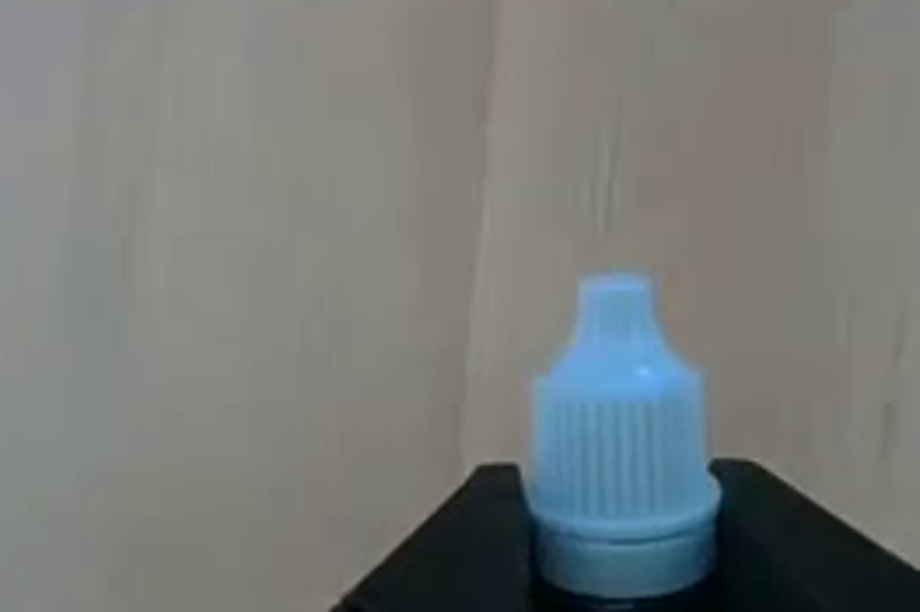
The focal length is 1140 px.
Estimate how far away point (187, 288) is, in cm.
16.0
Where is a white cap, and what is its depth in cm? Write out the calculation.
Pixel: (624, 491)
Edges: (538, 447), (704, 421)
Span in the image = √((704 − 538)² + (447 − 421)²) = 168 px
Actual span ≈ 1.4 cm
Distance from the camera = focal length × actual span ÷ span in the image = 1140 × 1.4 ÷ 168 = 9.5 cm
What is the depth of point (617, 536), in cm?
8.9
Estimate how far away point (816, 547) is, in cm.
8.4
